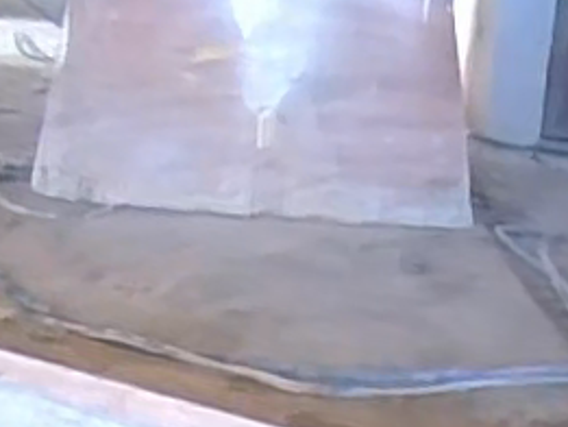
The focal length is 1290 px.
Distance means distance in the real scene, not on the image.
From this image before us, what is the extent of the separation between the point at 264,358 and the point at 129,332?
11.1cm

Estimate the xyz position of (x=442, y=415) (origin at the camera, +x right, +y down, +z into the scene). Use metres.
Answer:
(0.114, 0.144, 0.914)

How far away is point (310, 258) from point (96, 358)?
35.2cm

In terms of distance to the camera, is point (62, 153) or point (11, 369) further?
point (62, 153)

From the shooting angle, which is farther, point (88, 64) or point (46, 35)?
point (46, 35)

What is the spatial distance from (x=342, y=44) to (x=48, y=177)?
1.227 ft

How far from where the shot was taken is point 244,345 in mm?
1074

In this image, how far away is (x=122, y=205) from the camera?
1501 mm

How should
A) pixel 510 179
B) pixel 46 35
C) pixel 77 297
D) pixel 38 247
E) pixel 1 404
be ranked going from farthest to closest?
pixel 46 35, pixel 510 179, pixel 38 247, pixel 77 297, pixel 1 404

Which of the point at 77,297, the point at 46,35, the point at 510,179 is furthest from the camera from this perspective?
the point at 46,35

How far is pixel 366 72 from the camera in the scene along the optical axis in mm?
1502

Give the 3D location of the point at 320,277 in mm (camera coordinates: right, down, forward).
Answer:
(36, 62, 1247)

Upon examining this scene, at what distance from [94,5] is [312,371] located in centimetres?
66.2

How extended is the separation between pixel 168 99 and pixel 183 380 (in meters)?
0.59

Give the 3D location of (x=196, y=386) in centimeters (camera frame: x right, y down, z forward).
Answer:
(-6.5, 13.0, 96.8)

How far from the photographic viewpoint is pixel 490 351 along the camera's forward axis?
1.11m

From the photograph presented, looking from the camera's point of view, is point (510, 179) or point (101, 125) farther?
point (510, 179)

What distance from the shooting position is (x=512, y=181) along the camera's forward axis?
201.3 cm

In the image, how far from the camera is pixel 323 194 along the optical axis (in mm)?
1506

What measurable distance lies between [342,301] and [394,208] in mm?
348

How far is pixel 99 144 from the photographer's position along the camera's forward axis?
4.943 feet

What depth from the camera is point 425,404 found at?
923mm

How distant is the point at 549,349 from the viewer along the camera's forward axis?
113.1cm
